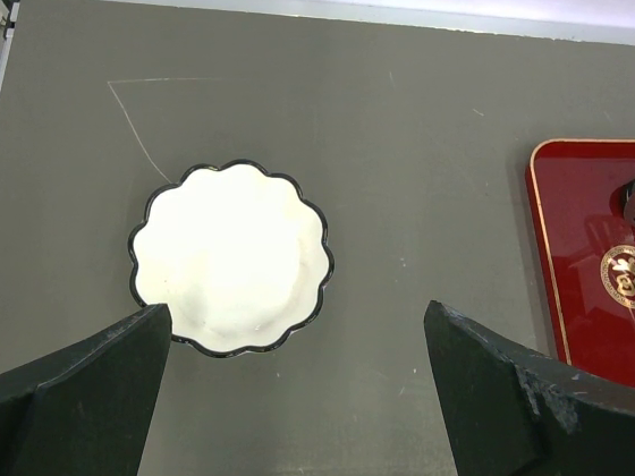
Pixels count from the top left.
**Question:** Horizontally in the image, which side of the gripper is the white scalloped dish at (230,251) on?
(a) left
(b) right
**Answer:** a

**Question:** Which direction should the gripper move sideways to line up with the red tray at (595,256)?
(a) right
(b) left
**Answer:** a

